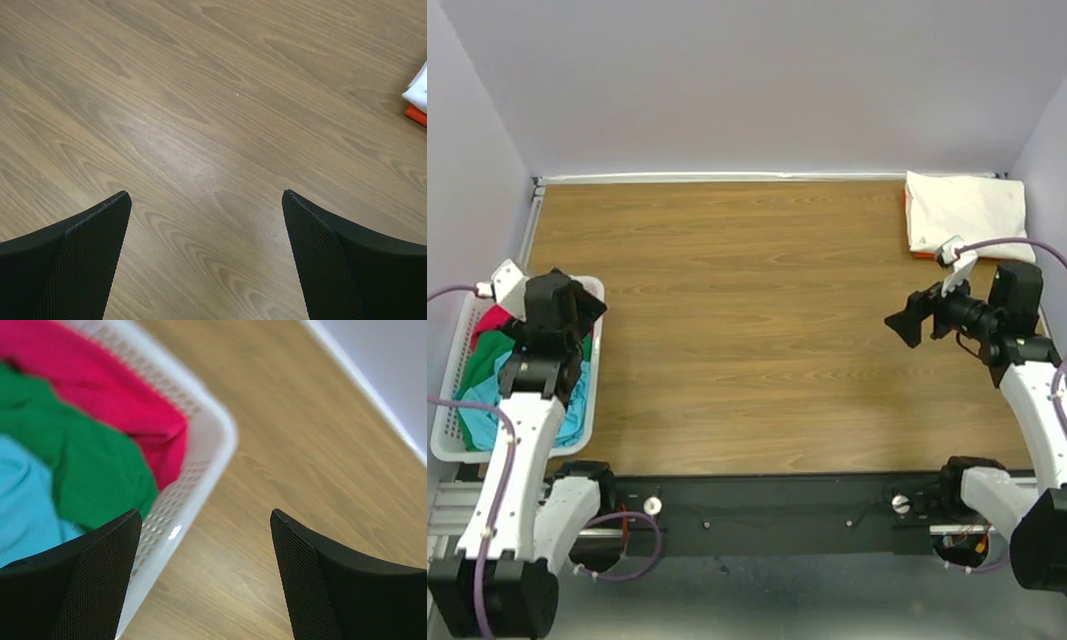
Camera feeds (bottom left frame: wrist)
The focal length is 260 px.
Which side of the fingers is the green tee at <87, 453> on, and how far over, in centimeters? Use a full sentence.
Lining my fingers up with the green tee at <87, 453> takes a sideways move of 10.6 centimeters to the left.

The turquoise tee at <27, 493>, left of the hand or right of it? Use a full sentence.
The lateral correction needed for the turquoise tee at <27, 493> is to the left.

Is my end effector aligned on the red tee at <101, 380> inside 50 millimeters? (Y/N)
N

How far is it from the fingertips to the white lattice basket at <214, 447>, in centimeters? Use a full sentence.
The separation between the fingertips and the white lattice basket at <214, 447> measures 13.6 centimeters.

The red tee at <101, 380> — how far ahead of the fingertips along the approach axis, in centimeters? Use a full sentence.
For the fingertips to be even with the red tee at <101, 380>, the arm must advance 16.3 centimeters.

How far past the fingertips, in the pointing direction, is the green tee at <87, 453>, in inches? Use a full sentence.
Ignoring sideways offset, the green tee at <87, 453> is ahead of the fingertips along the gripper's pointing direction by 3.4 inches.

